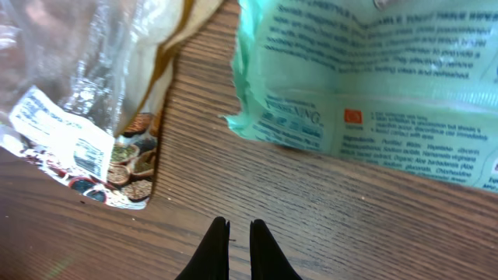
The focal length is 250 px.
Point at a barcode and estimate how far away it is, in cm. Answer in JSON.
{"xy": [89, 155], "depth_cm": 12.7}
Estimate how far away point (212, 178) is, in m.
0.14
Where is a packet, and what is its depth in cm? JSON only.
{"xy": [89, 49], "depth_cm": 10.8}
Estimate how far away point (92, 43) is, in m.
0.11
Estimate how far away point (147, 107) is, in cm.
12.2
